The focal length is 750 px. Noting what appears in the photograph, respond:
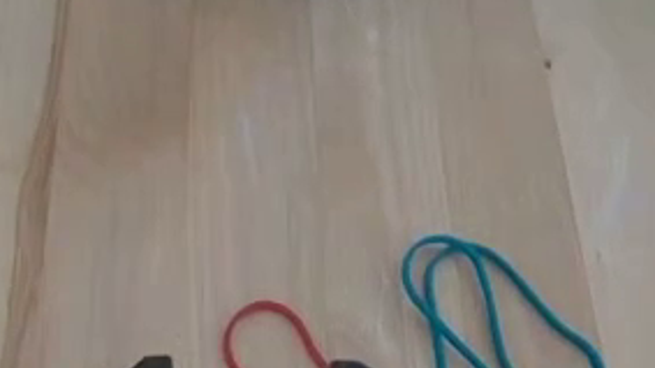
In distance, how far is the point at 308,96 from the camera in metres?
0.287

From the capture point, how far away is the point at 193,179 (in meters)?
0.258

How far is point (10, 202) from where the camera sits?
0.774ft

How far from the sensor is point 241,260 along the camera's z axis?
24.8cm

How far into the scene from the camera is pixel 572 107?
31.5 cm

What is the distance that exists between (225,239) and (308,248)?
28 millimetres

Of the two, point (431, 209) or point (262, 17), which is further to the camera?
point (262, 17)

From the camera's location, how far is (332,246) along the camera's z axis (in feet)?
0.851

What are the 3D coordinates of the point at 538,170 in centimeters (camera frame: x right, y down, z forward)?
(7.5, -0.4, 29.6)

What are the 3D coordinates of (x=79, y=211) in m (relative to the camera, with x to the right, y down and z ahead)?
(-0.082, 0.009, 0.241)

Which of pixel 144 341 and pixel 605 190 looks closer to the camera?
pixel 144 341

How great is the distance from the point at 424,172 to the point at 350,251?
0.144 ft

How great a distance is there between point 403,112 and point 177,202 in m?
0.094

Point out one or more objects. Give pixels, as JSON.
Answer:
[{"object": "red band", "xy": [274, 355]}, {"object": "blue band", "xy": [494, 329]}]

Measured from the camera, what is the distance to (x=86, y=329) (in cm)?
22.3

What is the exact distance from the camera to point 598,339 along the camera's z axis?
26.9 cm

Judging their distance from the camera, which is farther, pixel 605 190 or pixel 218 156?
pixel 605 190

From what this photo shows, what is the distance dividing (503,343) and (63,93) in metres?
0.174
